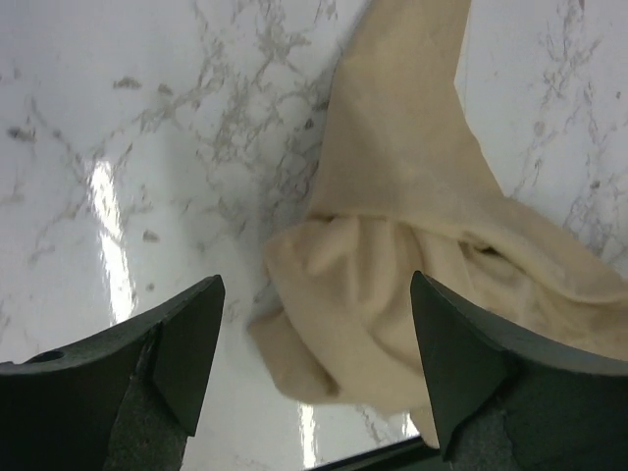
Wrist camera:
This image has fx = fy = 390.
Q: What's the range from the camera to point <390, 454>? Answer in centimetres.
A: 35.7 centimetres
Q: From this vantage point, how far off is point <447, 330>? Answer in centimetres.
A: 10.9 centimetres
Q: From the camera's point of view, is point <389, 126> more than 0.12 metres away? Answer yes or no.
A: yes
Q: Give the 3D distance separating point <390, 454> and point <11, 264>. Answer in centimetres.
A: 33.8 centimetres
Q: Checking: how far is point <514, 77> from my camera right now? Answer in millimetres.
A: 309 millimetres
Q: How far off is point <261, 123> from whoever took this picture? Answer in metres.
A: 0.251 metres
